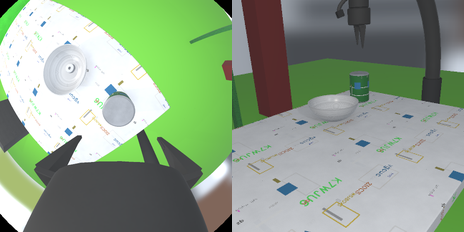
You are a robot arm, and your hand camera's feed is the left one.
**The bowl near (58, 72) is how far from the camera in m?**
Somewhere near 0.270 metres.

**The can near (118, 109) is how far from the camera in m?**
The depth is 0.203 metres.

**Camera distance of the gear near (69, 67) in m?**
It's roughly 0.260 metres from the lens.

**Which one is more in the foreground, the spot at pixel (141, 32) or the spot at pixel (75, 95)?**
The spot at pixel (75, 95) sits closer.

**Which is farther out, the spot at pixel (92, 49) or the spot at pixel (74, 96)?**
Farther: the spot at pixel (74, 96)

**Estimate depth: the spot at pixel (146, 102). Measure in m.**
I'd estimate 0.304 metres.

